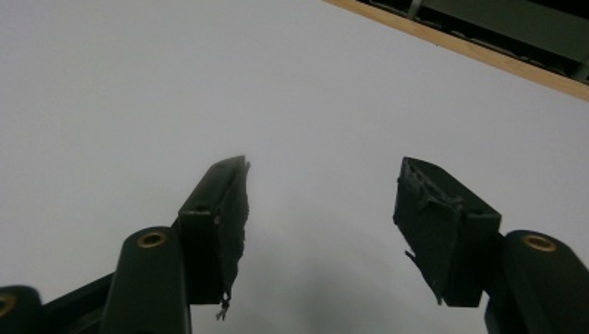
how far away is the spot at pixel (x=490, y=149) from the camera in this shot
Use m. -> Around 0.261 m.
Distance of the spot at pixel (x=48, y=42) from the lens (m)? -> Around 0.263 m.
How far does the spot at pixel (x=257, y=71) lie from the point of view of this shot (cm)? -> Around 28.1 cm.
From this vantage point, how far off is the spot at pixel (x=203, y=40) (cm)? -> Around 30.2 cm.
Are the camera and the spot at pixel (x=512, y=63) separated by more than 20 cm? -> Yes.
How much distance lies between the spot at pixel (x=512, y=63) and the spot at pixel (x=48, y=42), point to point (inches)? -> Around 19.3 in.
